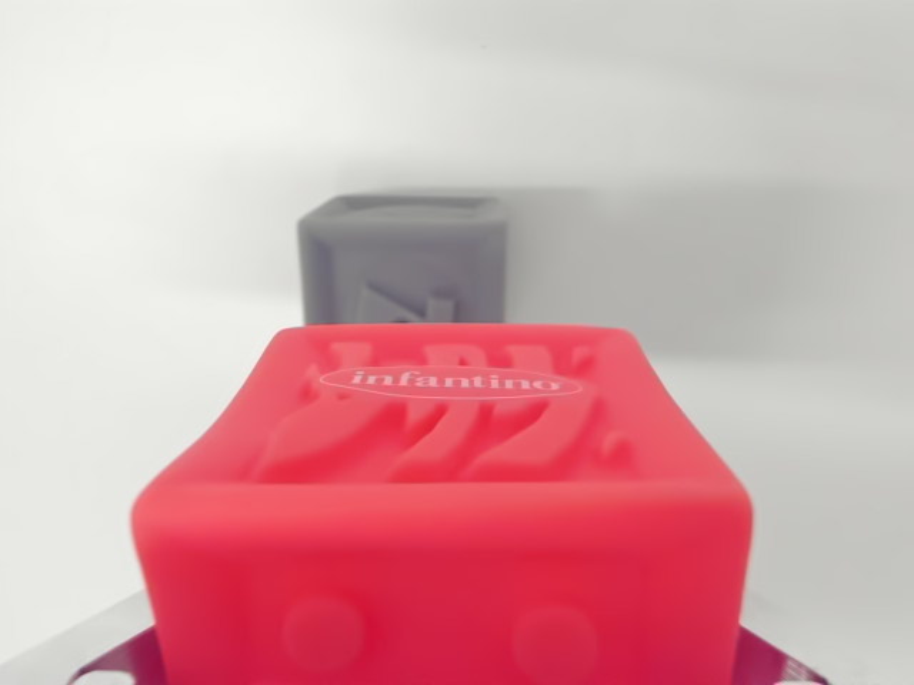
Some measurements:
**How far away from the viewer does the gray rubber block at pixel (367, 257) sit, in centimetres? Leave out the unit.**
19.1

